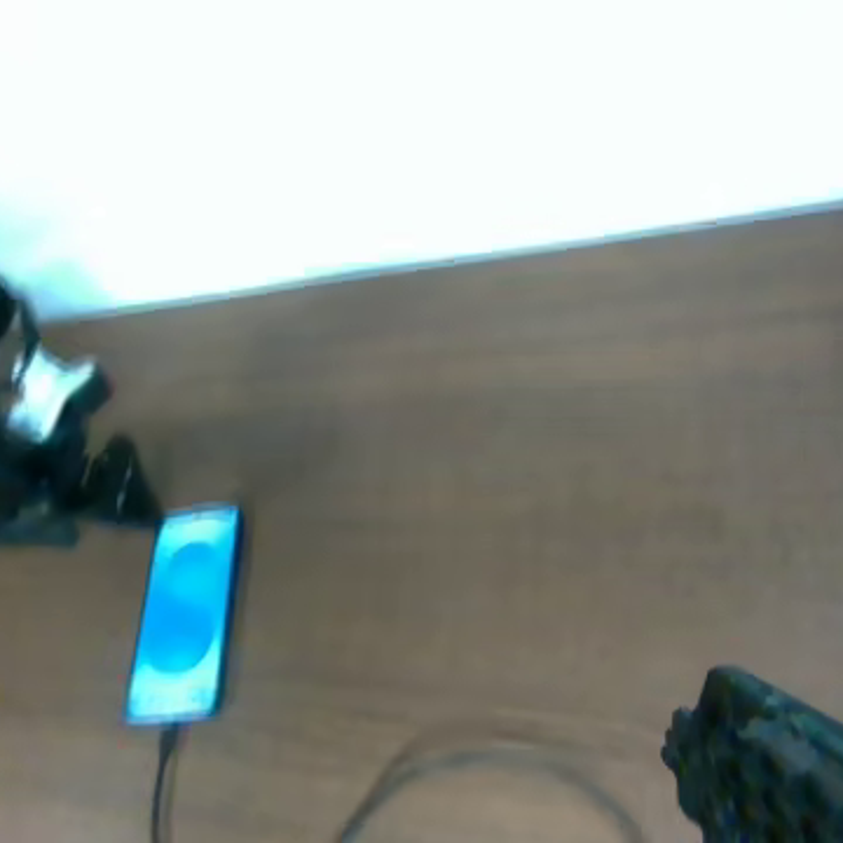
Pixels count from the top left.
<question>How far does the phone at (193, 563) extend at its longest, in millimeters? A rough figure will do. Write numbers in words.</question>
<answer>One hundred sixty-four millimetres</answer>
